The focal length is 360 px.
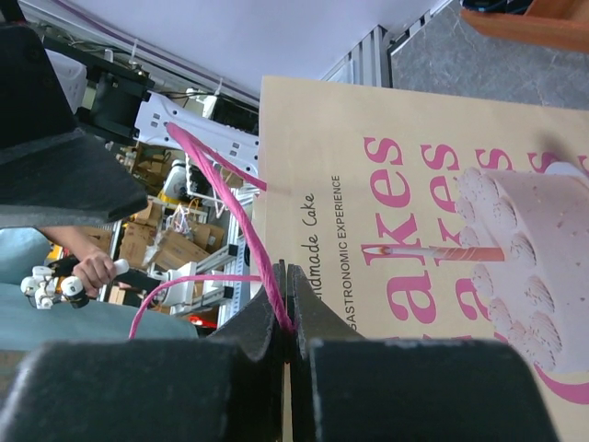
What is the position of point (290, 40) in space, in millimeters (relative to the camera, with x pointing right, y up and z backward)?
(-5, 342, -674)

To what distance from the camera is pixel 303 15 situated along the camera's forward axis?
24.50 inches

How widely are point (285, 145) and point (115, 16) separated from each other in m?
0.647

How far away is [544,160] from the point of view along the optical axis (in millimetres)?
217

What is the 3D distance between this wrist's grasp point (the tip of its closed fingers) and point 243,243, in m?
0.762

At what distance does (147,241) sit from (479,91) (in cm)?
347.5

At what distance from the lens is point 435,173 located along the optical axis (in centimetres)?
20.0

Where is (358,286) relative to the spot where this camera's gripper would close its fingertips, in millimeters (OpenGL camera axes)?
(31, -8, -12)

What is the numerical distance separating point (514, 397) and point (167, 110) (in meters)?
0.474

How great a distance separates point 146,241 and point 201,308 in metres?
2.707

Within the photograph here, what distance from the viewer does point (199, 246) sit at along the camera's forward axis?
3251 millimetres

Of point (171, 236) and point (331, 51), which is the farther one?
point (171, 236)

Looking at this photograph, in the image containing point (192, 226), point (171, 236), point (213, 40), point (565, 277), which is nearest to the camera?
point (565, 277)

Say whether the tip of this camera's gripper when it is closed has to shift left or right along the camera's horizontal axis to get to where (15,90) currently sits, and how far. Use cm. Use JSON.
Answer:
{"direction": "left", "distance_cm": 10.1}

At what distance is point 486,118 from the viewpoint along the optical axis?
227 millimetres

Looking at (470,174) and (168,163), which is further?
(168,163)

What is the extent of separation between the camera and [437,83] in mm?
481

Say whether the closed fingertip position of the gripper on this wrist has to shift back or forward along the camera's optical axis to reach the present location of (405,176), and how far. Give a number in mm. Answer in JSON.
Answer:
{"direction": "forward", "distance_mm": 44}

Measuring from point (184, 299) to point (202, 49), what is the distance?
2.257ft

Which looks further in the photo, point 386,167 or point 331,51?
point 331,51

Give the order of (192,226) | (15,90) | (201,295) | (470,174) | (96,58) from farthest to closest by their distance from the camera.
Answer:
(192,226), (201,295), (96,58), (470,174), (15,90)

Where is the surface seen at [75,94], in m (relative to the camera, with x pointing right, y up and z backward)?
(-0.249, 0.146, -0.407)

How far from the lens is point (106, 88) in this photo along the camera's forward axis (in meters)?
0.434

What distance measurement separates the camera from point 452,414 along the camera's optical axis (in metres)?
0.030

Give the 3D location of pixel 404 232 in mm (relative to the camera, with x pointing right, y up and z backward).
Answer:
(56, -5, -179)

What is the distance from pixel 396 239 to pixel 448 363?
0.486ft

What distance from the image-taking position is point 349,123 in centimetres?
19.8
